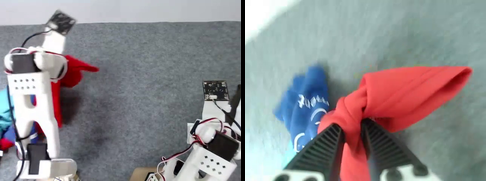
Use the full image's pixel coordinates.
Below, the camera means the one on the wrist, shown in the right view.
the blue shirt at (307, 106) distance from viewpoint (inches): 12.4
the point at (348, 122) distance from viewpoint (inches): 4.8
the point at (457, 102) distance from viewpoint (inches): 10.7
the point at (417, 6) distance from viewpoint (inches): 11.7
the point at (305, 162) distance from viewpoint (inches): 3.3
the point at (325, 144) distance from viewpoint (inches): 3.9
